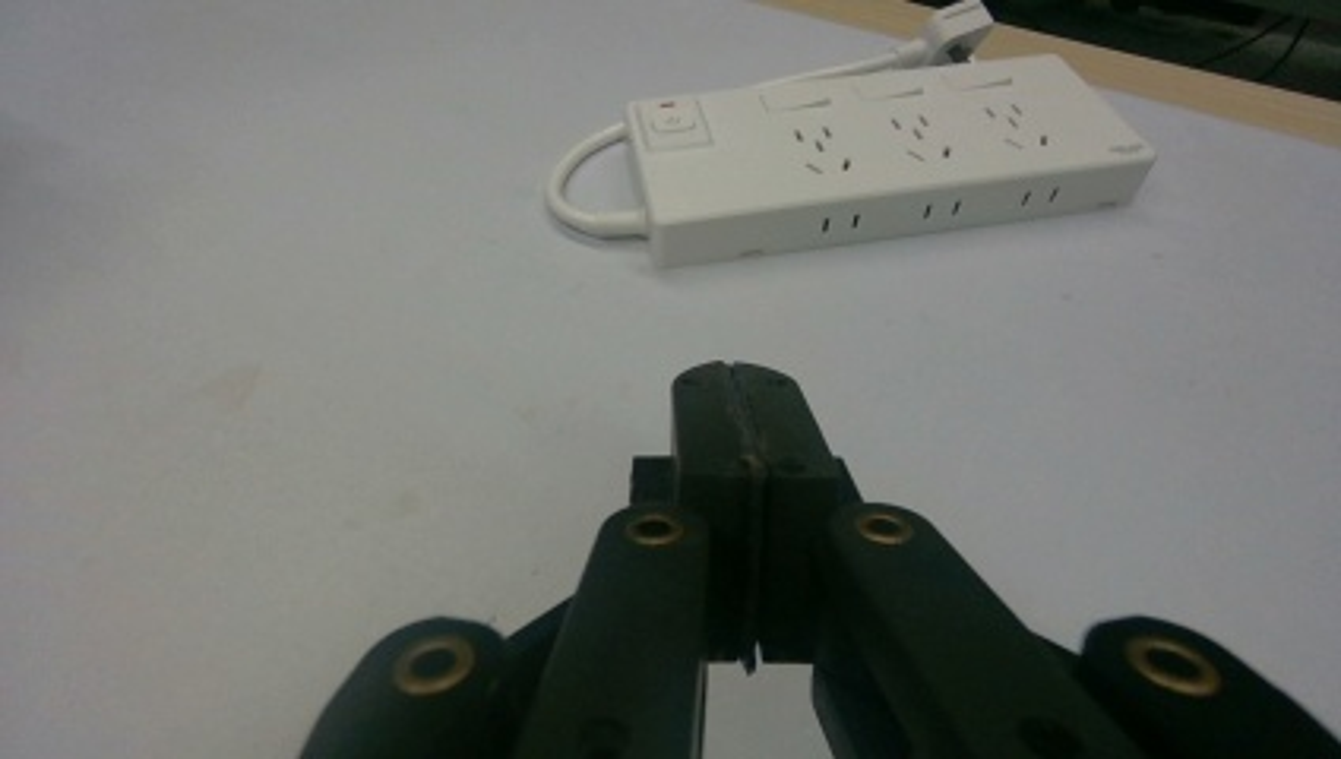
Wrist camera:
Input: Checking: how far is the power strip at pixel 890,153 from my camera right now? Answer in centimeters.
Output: 28.5 centimeters
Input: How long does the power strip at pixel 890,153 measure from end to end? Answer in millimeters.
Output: 211 millimeters
